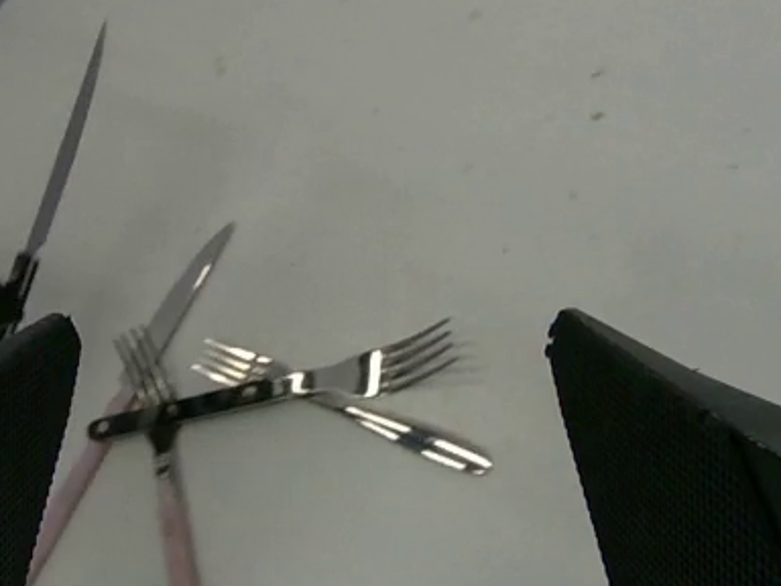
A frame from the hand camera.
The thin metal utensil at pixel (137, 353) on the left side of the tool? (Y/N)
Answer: Y.
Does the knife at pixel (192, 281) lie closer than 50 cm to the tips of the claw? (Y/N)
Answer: Y.
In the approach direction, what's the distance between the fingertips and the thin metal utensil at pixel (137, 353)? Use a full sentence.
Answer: Along where the gripper points, the separation between its tips and the thin metal utensil at pixel (137, 353) is 15.7 cm.
